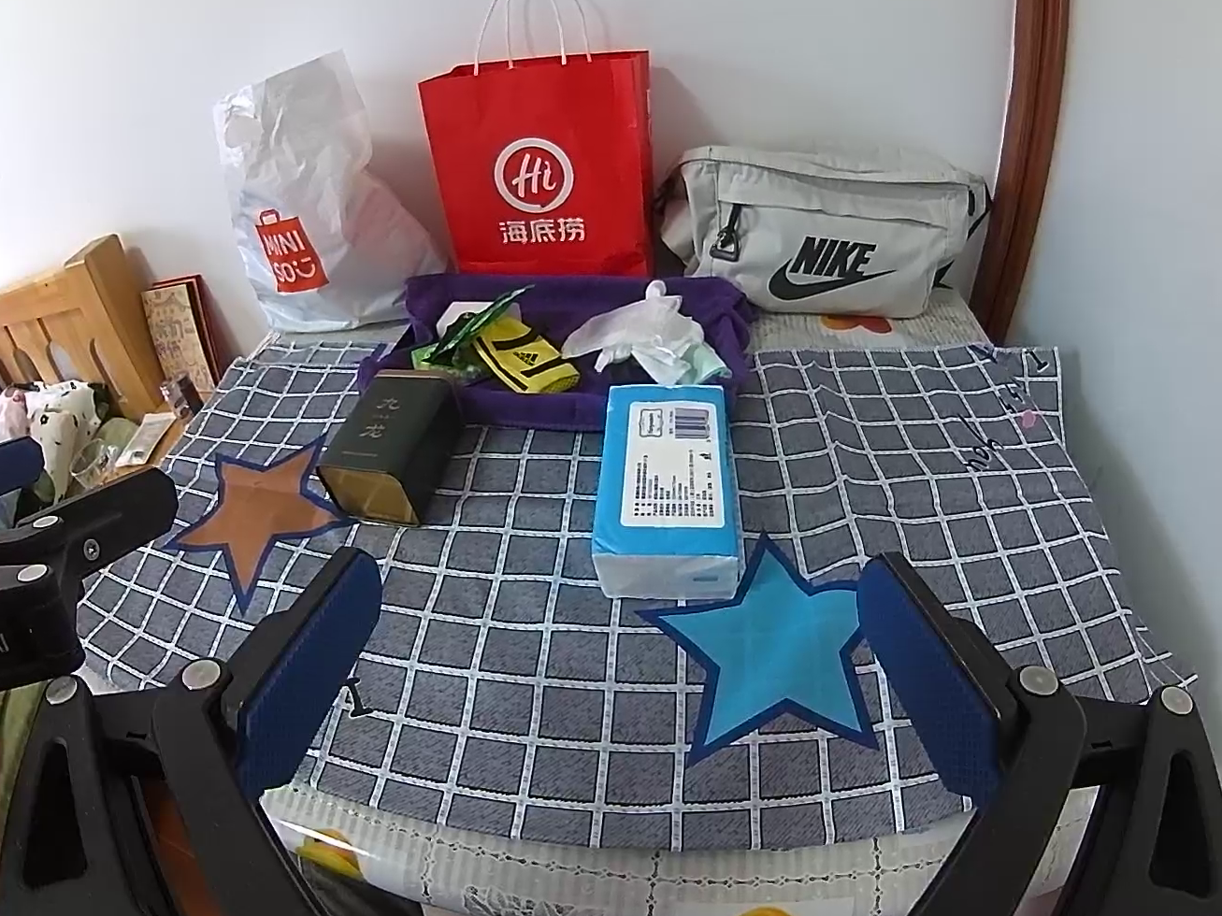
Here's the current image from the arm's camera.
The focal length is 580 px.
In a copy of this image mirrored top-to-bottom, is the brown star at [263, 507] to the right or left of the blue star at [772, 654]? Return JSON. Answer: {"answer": "left"}
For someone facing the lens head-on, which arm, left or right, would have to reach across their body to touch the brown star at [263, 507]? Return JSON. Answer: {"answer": "left"}
